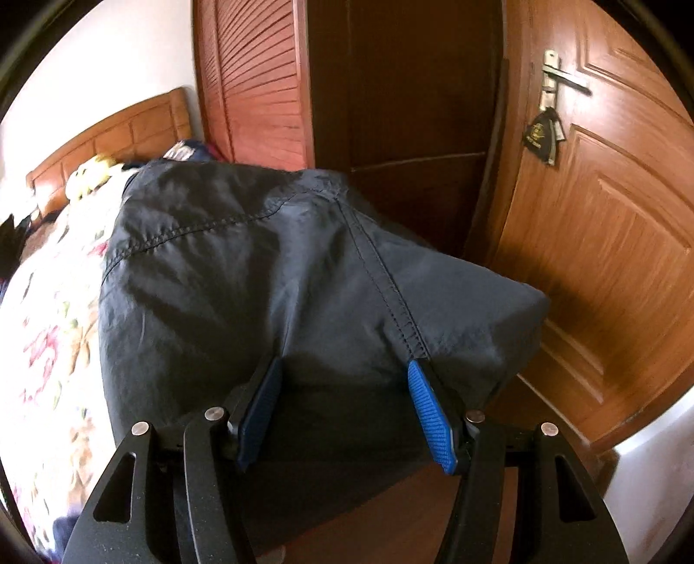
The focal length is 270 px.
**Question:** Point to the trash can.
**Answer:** not in this picture

**Question:** Point to a grey garment, then give the depth in inches.
**Answer:** (260, 269), 6.0 inches

